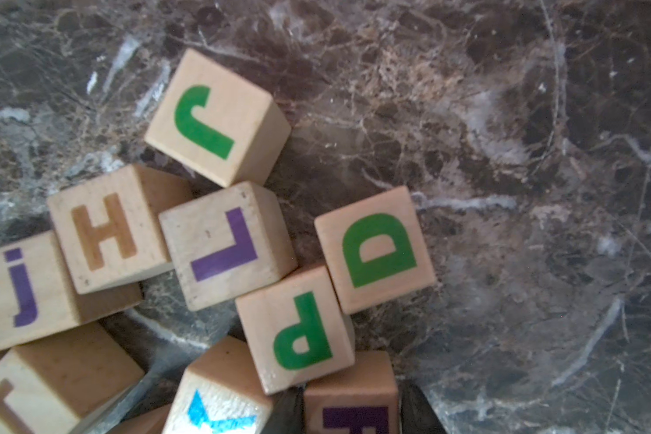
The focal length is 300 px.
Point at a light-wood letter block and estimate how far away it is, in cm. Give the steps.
Pixel: (220, 126)
Endpoints: (195, 170), (246, 79)
Size in pixels = sqrt((246 - 195)^2 + (170 - 79)^2) = 104 px
Real size: about 3.0 cm
Distance = focal length * real size / size in pixels = 300 * 3.0 / 104 = 8.7 cm
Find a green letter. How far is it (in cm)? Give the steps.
Pixel: (307, 329)
Endpoints: (274, 340), (322, 325)
Size in pixels = sqrt((322 - 274)^2 + (340 - 325)^2) = 50 px
Real size: about 1.5 cm
Distance = focal length * real size / size in pixels = 300 * 1.5 / 50 = 9.0 cm
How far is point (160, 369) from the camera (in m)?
0.119
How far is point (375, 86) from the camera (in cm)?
11.7
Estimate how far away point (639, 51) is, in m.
0.116
